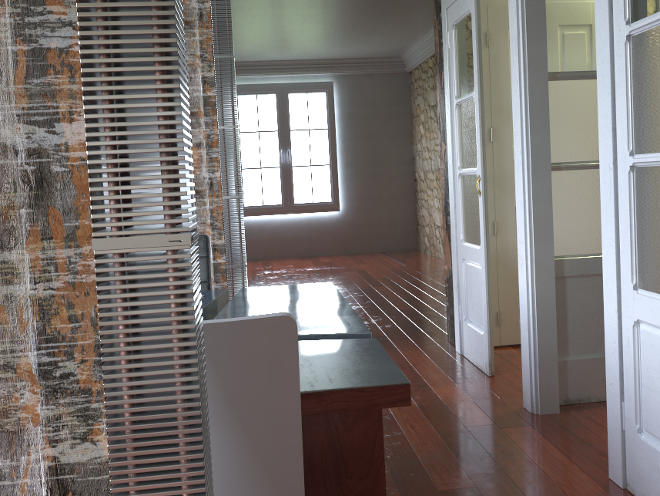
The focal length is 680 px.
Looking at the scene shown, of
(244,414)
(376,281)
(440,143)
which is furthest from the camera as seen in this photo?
(376,281)

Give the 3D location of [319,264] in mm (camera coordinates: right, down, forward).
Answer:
(-149, 234, 9519)

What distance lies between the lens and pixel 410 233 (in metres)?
10.8

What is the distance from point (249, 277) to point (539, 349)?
5.77 m

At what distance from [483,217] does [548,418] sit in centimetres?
114

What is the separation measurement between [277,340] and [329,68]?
956 cm

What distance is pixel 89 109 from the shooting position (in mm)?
795

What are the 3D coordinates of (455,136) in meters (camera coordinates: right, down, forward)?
(0.78, -0.69, 4.20)

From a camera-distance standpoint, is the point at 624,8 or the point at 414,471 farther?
the point at 414,471

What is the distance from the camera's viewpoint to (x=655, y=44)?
208 cm

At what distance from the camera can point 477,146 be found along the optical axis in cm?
379

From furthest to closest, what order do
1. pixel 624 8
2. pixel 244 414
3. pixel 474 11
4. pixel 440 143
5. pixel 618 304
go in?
pixel 440 143
pixel 474 11
pixel 618 304
pixel 624 8
pixel 244 414

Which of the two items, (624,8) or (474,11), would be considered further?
(474,11)

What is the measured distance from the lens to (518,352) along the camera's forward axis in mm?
4378

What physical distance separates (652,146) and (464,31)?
6.70 ft

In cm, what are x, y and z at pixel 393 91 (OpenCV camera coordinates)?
(100, -244, 1053)

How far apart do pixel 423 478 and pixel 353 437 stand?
686 millimetres

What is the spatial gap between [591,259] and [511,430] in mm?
918

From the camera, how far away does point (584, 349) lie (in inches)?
132

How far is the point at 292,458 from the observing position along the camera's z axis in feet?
4.31

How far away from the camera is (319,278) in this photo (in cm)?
822

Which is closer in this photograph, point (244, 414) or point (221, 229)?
point (244, 414)

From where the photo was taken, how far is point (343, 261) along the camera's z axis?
32.2 ft
